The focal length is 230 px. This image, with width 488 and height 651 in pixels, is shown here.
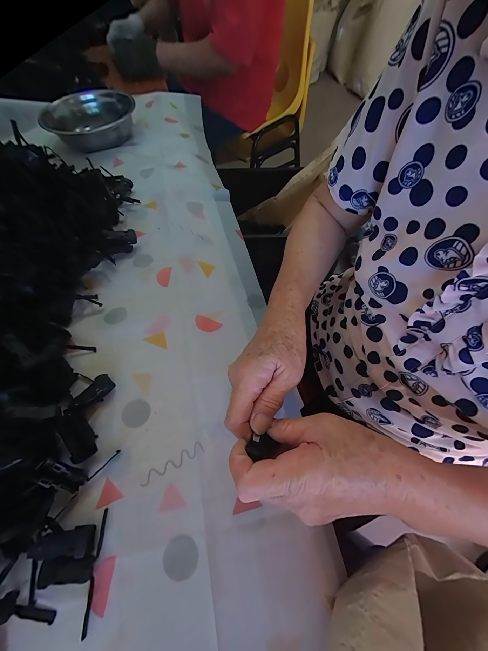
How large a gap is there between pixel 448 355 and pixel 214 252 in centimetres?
32.7

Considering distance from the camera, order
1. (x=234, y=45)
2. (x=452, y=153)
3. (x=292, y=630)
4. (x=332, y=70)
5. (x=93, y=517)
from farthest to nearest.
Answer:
(x=332, y=70) → (x=234, y=45) → (x=93, y=517) → (x=292, y=630) → (x=452, y=153)

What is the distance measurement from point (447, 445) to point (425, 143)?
13.02 inches

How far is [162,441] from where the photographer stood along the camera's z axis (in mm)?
264

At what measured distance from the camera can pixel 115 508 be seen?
0.236 metres

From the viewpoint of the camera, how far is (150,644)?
0.629ft

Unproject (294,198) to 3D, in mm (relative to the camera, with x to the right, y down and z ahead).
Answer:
(215, -542, 1005)

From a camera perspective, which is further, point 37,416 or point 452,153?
point 37,416

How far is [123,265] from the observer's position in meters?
0.385

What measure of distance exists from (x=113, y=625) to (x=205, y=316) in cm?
30.3

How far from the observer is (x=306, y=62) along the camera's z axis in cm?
83.0

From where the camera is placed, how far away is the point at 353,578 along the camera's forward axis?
8.05 inches

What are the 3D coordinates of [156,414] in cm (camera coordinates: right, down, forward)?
(-10.4, 10.5, 27.7)

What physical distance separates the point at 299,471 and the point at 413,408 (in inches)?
7.93

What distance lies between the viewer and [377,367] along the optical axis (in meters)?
0.280

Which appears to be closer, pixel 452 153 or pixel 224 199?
pixel 452 153

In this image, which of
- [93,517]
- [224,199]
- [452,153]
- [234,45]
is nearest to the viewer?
[452,153]

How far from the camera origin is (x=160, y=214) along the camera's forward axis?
0.431m

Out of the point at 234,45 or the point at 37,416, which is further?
the point at 234,45

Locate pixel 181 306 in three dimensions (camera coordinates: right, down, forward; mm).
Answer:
(-91, -28, 345)

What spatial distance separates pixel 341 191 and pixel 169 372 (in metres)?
0.306

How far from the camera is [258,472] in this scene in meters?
0.158

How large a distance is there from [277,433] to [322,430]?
0.038 meters
